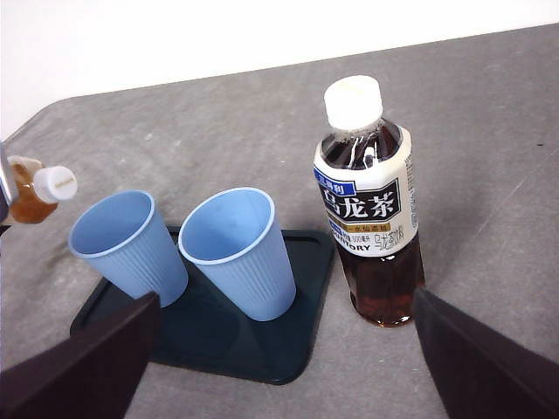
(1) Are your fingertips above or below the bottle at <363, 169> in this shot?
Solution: Below.
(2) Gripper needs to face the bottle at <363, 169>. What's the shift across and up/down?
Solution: 4.3 cm right; 1.2 cm up.
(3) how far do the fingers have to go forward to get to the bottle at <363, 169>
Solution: Around 11.0 cm.
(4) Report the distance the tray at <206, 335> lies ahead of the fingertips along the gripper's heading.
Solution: Around 19.9 cm.
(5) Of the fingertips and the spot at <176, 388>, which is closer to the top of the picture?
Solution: The fingertips.
